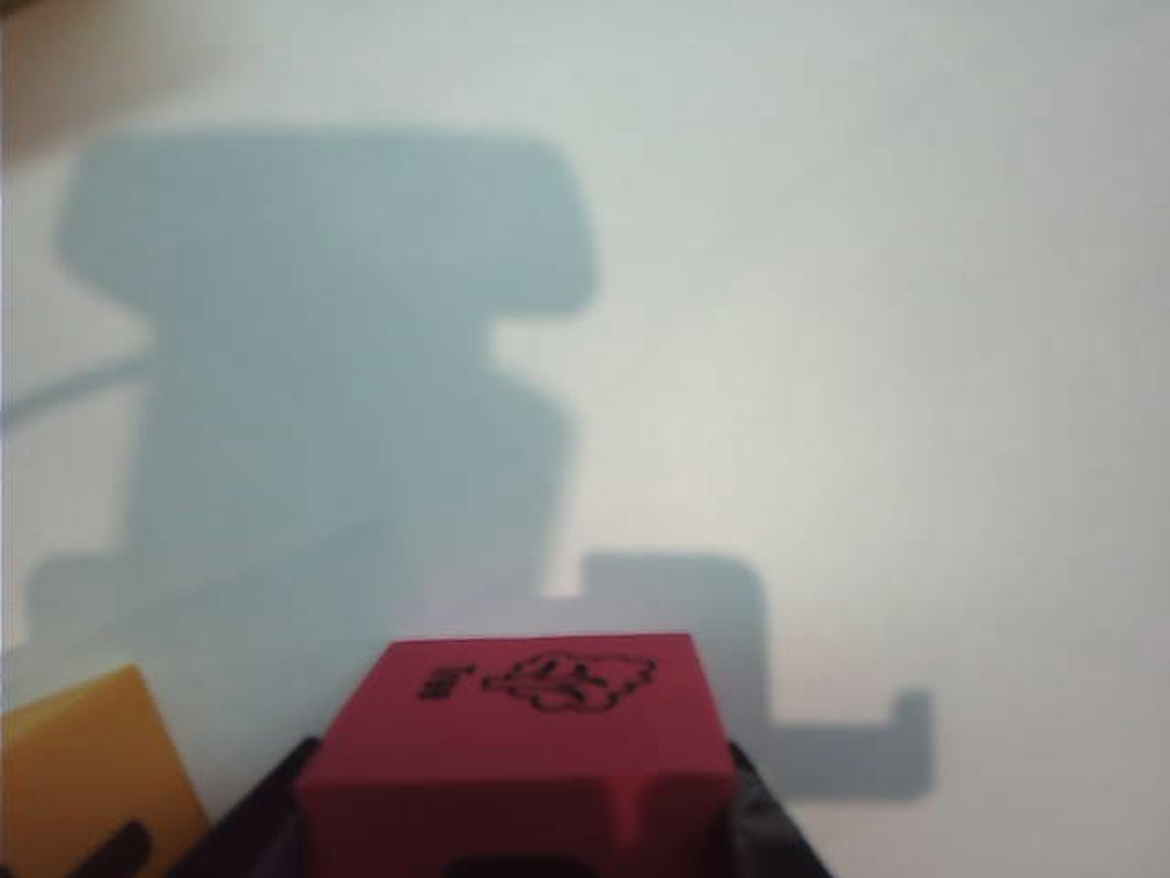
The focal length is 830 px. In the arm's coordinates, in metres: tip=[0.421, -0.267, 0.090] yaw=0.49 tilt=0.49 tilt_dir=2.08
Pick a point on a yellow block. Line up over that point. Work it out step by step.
Yellow block: pixel (92, 760)
Where the gripper would land: (519, 774)
Error right in the picture ≈ -0.066 m
Error up in the picture ≈ -0.011 m
Picture right, in the arm's axes = (cos(yaw), sin(yaw)) = (cos(0.49), sin(0.49)) = (0.882, 0.471)
Picture up, in the arm's axes = (-sin(yaw), cos(yaw)) = (-0.471, 0.882)
Move = error right × picture right + error up × picture up = -0.066 × (0.882, 0.471) + (-0.011) × (-0.471, 0.882) = (-0.053, -0.041) m
New position = tip + move = (0.421, -0.267) + (-0.053, -0.041) = (0.368, -0.308) m
Length of the move = √((-0.053)² + (-0.041)²) = 0.067 m
Lined up before the move (within 0.02 m)? 0.067 ≥ 0.02, so no
